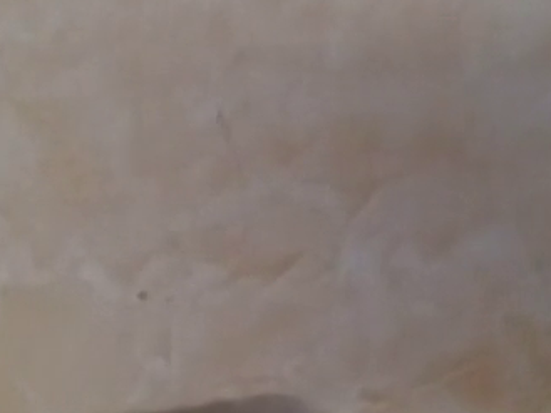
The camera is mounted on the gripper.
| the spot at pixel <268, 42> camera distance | 26.9 centimetres |
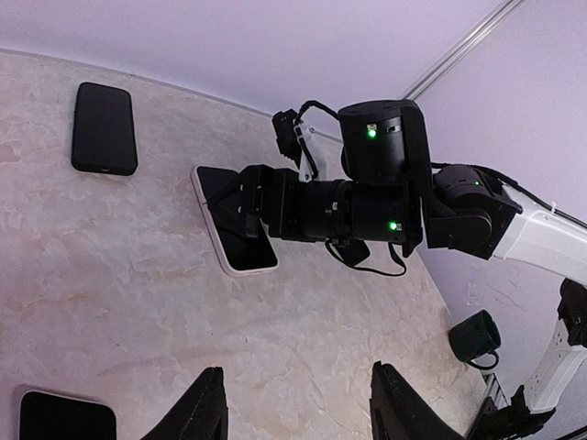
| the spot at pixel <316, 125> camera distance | 77.5 centimetres |
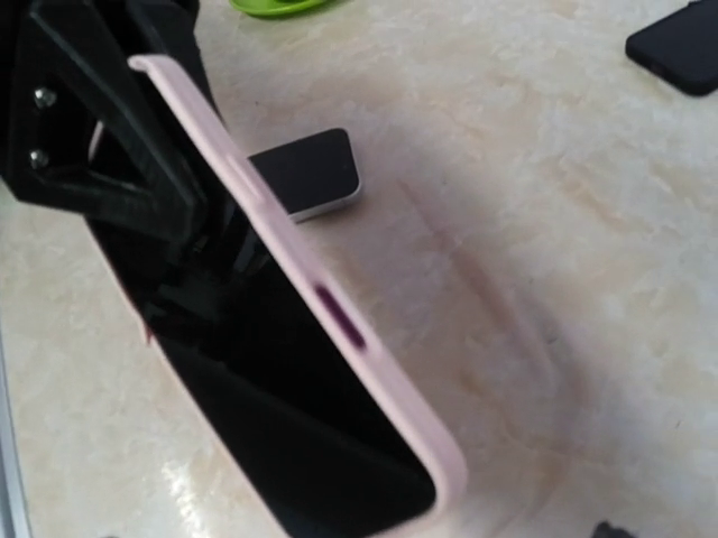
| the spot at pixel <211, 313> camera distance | 15.6 centimetres |
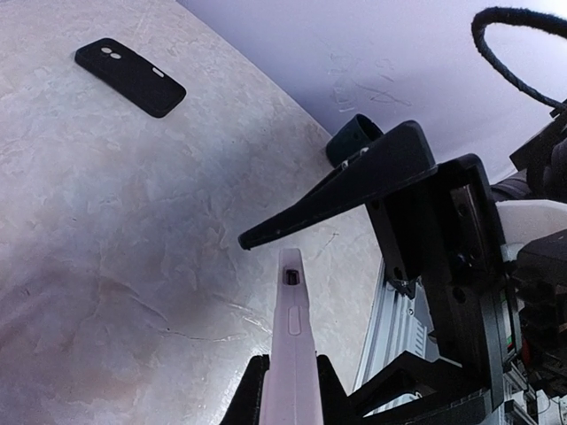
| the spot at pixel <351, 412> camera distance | 6.1 centimetres |
